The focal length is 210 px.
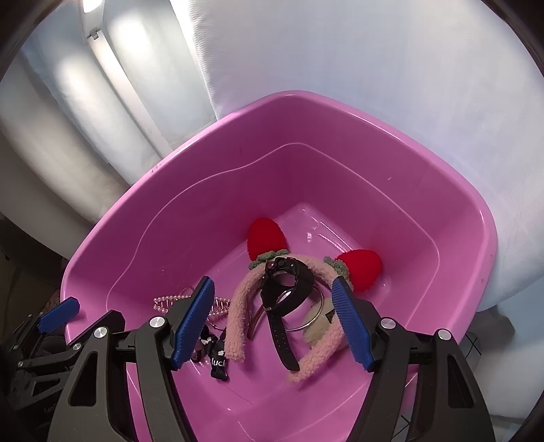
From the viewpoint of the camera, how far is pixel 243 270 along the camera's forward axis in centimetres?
30.4

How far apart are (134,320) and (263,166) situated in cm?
26.6

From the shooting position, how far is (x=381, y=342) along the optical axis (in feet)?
0.216

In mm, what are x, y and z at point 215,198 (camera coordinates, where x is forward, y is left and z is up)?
(231, 64, 36)

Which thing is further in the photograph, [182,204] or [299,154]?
[299,154]

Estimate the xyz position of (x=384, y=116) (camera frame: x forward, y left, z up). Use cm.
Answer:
(15.5, -10.6, 10.8)

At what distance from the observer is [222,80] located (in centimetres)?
15.2

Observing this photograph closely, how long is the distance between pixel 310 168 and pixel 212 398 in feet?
1.136

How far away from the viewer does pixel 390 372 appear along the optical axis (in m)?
0.048

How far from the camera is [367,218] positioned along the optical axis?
222mm

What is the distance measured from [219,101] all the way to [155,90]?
23.7 cm

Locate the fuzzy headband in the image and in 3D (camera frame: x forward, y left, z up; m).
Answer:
(238, 316), at (0.242, 0.041, -0.107)

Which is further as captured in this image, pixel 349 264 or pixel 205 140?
pixel 349 264

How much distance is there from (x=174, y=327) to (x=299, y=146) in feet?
0.738

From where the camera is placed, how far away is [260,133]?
20.8 centimetres

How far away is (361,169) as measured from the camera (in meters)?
0.185

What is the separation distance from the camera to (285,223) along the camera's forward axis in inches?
12.82

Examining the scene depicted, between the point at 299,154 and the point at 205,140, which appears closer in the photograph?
the point at 205,140

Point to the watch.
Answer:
(285, 289)
